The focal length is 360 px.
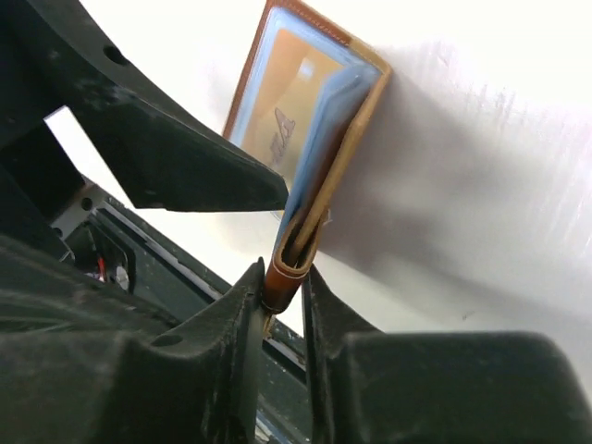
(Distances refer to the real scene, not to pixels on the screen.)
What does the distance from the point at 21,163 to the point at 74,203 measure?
0.024 meters

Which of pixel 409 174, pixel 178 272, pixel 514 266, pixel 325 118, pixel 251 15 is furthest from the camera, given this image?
pixel 178 272

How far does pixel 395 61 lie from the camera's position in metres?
0.153

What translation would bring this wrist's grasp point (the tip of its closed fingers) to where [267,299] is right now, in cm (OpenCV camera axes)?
(-0.5, 0.7, -2.2)

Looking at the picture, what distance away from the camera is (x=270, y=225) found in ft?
0.749

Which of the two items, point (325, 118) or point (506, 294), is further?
point (506, 294)

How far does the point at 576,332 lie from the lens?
0.418 feet

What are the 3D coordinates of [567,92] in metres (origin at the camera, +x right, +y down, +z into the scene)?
(0.087, -0.043, 0.116)

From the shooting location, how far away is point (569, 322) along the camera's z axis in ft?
0.421

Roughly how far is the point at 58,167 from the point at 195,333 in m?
0.122

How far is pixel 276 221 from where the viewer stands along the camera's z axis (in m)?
0.224

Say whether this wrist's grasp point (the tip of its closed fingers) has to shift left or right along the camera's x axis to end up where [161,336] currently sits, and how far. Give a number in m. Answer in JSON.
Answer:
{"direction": "left", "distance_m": 0.024}

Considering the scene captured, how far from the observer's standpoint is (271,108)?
7.79 inches

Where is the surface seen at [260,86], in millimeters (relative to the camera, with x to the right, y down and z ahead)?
(-21, -76, 201)

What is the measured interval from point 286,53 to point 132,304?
5.79 inches

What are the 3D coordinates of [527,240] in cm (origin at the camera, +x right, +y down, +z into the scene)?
(8.4, 0.6, 13.2)

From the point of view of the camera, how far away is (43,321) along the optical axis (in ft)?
0.268

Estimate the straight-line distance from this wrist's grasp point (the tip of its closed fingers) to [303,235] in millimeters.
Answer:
29

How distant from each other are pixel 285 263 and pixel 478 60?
102 mm

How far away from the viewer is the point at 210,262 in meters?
0.286

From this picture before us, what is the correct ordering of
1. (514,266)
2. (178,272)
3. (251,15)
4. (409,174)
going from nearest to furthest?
(514,266)
(409,174)
(251,15)
(178,272)

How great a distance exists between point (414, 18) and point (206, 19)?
0.146 meters

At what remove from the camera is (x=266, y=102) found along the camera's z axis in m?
0.199

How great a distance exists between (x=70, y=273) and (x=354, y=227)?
0.129 metres

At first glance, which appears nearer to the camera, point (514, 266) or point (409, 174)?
point (514, 266)

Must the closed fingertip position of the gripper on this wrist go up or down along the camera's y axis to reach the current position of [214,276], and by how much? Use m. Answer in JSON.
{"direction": "down", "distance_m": 0.022}

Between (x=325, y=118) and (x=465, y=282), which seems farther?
(x=465, y=282)
